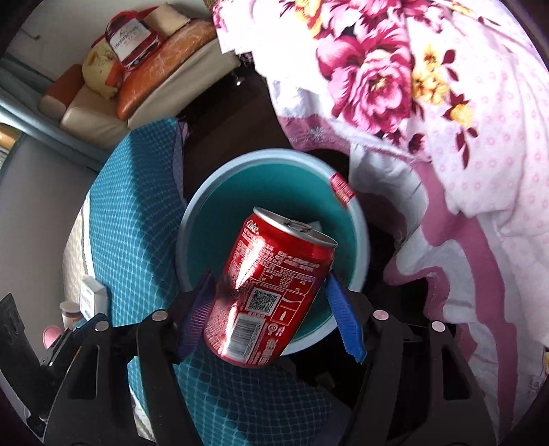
If I'm looking through this camera, how far away is the point at (x=328, y=170)? Measure in centimetres. Roughly is fine.
Answer:
21
If I'm looking through this camera, how far away is the point at (x=229, y=225)? Measure in centimetres. Roughly is fine.
Answer:
33
If I'm looking through this camera, how far away is the point at (x=195, y=101)? Measure in centimetres. Roughly is fine.
Answer:
111
If I'm looking through this camera, how far away is the point at (x=246, y=196)? Measure in centimetres. Roughly is fine.
Answer:
31
If I'm looking through this camera, how far away is the point at (x=95, y=150)? Measure in centimetres. Roughly is fine.
Answer:
76
If I'm looking through this camera, how far away is the point at (x=251, y=154)? Measure in centimetres. Roughly is fine.
Answer:
25
